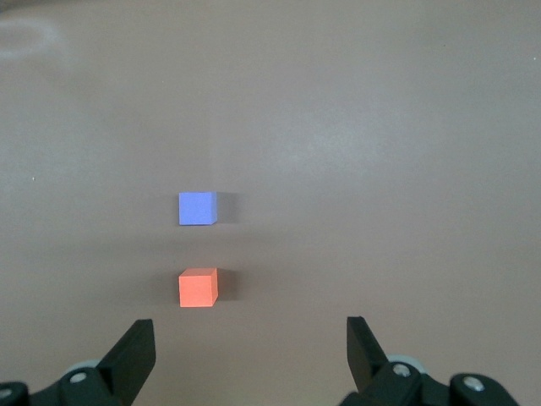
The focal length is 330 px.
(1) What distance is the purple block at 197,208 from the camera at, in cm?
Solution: 60.4 cm
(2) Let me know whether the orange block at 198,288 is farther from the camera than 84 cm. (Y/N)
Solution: N
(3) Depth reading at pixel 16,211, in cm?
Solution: 67.8 cm
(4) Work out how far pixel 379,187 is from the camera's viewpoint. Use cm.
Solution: 65.7 cm
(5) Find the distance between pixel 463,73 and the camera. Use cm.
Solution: 63.5 cm
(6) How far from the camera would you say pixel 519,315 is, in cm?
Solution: 67.1 cm
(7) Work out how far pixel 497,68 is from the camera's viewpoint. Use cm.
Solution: 63.3 cm
